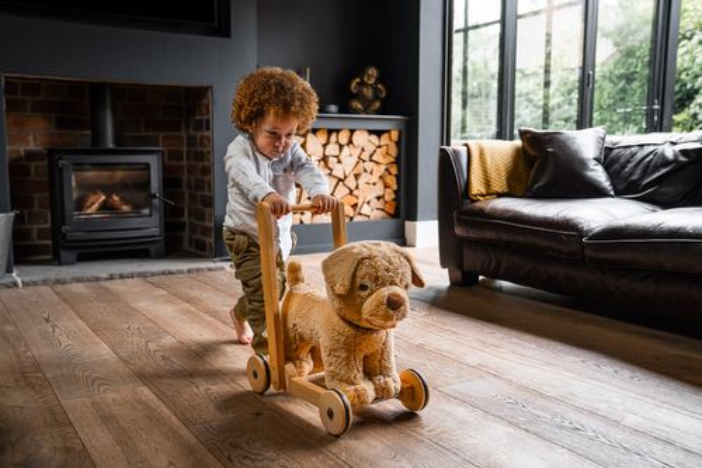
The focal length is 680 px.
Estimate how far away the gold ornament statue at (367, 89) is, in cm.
466.8
